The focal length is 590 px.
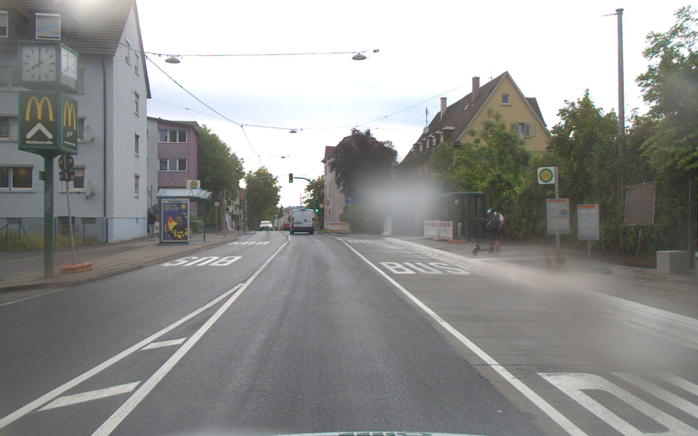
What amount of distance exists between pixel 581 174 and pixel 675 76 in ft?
29.6

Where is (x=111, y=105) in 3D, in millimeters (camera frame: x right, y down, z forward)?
(-13647, -5806, 32889)

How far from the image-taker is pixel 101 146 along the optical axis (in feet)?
108

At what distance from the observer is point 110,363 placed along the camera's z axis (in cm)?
642

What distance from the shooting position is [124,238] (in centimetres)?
3510

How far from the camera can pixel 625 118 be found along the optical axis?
2017 cm

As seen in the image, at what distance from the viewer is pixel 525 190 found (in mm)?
30801

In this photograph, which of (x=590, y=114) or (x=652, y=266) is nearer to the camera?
(x=652, y=266)

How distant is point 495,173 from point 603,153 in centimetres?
1375

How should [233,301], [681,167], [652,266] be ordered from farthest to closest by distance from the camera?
[681,167] → [652,266] → [233,301]

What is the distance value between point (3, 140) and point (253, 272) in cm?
2333

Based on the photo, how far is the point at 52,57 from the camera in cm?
1320

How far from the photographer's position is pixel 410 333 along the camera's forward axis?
7.93 meters

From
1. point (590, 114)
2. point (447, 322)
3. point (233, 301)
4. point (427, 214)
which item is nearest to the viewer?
point (447, 322)

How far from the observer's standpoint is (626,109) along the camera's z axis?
20.3 meters

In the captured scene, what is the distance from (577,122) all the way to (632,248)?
21.3 feet

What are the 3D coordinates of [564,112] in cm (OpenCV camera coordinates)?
(856, -400, 2402)

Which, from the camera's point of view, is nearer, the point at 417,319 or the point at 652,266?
the point at 417,319

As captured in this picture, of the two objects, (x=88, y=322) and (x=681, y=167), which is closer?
(x=88, y=322)

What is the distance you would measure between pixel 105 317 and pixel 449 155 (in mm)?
40596

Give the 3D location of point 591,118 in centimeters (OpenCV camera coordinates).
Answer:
(903, -348, 2236)

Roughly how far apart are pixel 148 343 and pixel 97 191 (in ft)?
92.6

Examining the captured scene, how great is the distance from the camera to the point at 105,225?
32675 millimetres
